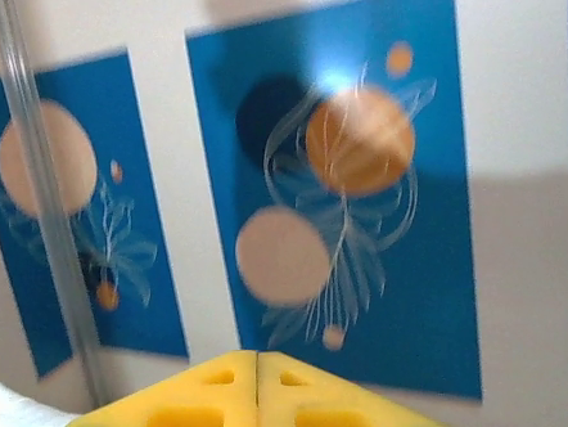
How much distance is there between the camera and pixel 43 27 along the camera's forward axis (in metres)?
0.918

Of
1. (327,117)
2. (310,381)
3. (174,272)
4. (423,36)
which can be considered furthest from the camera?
(174,272)

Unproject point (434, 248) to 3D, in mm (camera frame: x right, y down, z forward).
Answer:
(217, 50, 745)

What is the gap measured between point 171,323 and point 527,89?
74.3 centimetres

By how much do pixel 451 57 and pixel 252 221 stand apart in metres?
0.400

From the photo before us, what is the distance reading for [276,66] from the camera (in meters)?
0.760

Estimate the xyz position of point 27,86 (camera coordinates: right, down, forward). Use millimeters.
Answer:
(-509, -251, 960)

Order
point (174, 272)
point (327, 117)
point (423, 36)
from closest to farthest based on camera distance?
1. point (423, 36)
2. point (327, 117)
3. point (174, 272)

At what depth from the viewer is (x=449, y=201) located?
0.718m

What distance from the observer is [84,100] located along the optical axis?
930 millimetres

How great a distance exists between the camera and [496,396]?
773 mm

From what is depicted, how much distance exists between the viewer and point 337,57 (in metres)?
0.720

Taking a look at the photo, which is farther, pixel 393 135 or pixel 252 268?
pixel 252 268

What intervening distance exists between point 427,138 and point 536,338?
0.317 metres

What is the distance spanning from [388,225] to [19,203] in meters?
0.713

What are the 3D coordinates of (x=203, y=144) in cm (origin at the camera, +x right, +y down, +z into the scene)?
(-13.8, -11.8, 85.3)

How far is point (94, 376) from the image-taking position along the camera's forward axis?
3.680 ft

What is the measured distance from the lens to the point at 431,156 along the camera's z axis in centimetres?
70.9

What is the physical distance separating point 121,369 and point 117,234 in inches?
12.88

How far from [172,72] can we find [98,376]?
0.712 metres

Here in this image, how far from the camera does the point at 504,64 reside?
2.102 feet

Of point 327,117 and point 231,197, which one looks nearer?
point 327,117

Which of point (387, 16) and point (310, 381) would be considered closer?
point (310, 381)
